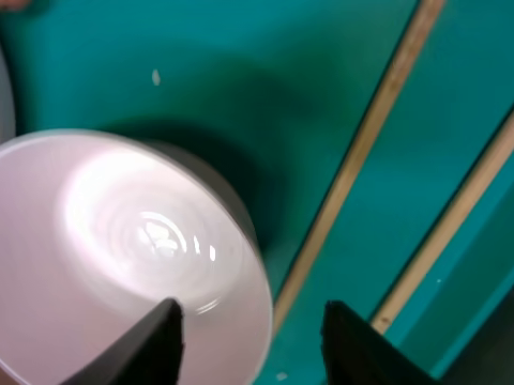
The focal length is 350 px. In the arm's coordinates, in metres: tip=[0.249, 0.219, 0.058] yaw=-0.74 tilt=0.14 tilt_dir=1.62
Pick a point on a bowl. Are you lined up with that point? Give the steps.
Bowl: pixel (96, 231)
Spot straight below the gripper: (266, 222)
Gap right in the picture ≈ -0.078 m
Gap up in the picture ≈ -0.006 m
Picture right, in the arm's axes = (cos(yaw), sin(yaw)) = (cos(-0.74), sin(-0.74)) = (0.738, -0.674)
Picture up, in the arm's axes = (-sin(yaw), cos(yaw)) = (0.674, 0.738)
Move = gap right · picture right + gap up · picture up = -0.078 · (0.738, -0.674) + (-0.006) · (0.674, 0.738) = (-0.062, 0.048) m
New position = tip + move = (0.249, 0.219) + (-0.062, 0.048) = (0.187, 0.267) m
Distance to move = √((-0.062)² + 0.048²) = 0.078 m
Lined up (within 0.02 m)? 0.078 ≥ 0.02, so no
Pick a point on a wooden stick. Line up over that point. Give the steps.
Wooden stick: pixel (498, 151)
Spot straight below the gripper: (266, 222)
Gap right in the picture ≈ 0.091 m
Gap up in the picture ≈ 0.035 m
Picture right, in the arm's axes = (cos(yaw), sin(yaw)) = (cos(-0.74), sin(-0.74)) = (0.738, -0.674)
Picture up, in the arm's axes = (-sin(yaw), cos(yaw)) = (0.674, 0.738)
Move = gap right · picture right + gap up · picture up = 0.091 · (0.738, -0.674) + 0.035 · (0.674, 0.738) = (0.091, -0.036) m
New position = tip + move = (0.249, 0.219) + (0.091, -0.036) = (0.340, 0.183) m
Distance to move = √(0.091² + (-0.036)²) = 0.098 m
Lined up already (within 0.02 m)? 0.098 ≥ 0.02, so no
